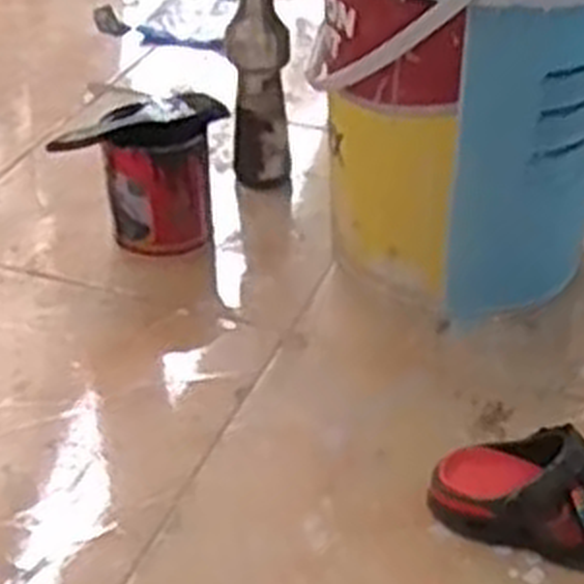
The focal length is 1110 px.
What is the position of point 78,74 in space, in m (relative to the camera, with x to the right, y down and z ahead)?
(-0.286, -0.292, 1.602)

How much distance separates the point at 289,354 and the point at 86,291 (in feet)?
0.75

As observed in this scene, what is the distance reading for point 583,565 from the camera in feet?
2.64

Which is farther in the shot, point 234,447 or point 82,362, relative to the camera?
point 82,362

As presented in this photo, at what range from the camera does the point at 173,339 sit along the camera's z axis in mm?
1073

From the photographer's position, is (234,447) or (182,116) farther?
(182,116)

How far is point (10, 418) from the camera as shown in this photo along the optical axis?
38.39 inches

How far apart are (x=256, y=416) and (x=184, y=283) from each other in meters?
0.22

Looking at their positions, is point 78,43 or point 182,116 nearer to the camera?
point 182,116

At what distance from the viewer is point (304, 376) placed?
1.01 meters

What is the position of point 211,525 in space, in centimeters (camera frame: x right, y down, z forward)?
(-6.3, 18.1, 86.1)

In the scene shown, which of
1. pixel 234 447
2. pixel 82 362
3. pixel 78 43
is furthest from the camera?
pixel 78 43

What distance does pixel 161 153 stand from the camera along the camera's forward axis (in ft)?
3.70

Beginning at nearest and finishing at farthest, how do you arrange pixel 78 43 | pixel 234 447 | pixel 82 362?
pixel 234 447 → pixel 82 362 → pixel 78 43

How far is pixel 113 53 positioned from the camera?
162.6 cm

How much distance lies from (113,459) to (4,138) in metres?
0.56

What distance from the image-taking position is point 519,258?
3.455 feet

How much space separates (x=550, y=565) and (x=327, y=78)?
1.545ft

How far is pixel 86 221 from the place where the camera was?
4.157 ft

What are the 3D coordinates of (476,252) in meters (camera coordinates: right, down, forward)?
(0.173, -0.037, 1.038)

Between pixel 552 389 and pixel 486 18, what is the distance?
1.081 feet

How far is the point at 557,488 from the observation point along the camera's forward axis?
813 millimetres
